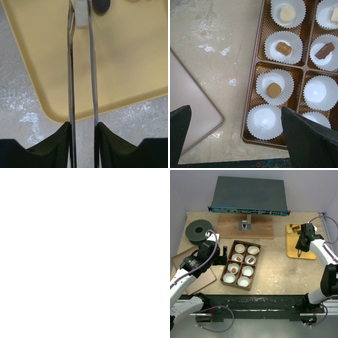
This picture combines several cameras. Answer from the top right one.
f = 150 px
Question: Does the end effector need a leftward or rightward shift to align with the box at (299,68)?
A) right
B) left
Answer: A)

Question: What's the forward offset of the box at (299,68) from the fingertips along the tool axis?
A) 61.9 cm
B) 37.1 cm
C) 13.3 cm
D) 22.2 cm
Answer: C)

